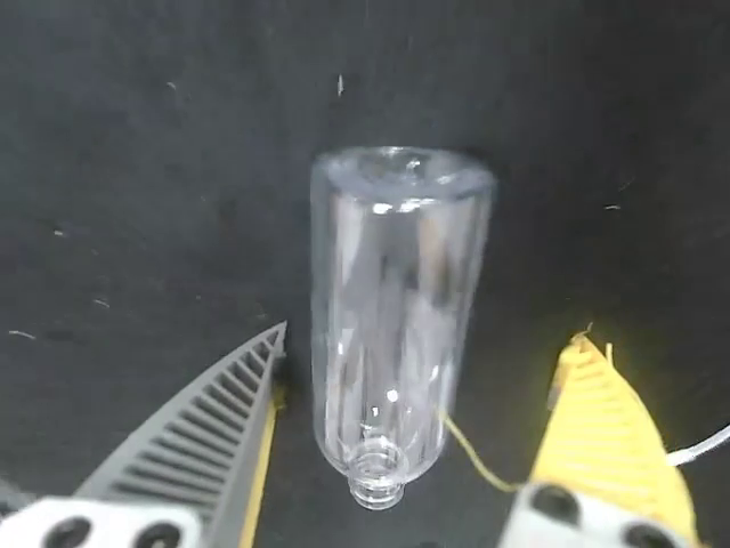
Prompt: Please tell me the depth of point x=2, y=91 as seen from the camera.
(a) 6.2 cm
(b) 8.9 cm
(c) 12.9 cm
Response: c

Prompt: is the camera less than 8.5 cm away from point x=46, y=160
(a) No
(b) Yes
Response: a

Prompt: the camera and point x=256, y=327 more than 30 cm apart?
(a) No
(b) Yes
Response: a

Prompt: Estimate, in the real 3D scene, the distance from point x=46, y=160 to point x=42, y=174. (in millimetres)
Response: 4 mm

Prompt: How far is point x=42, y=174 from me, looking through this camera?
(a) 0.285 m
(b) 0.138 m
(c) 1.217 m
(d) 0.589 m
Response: b

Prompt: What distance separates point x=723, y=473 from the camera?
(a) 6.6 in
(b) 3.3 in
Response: a

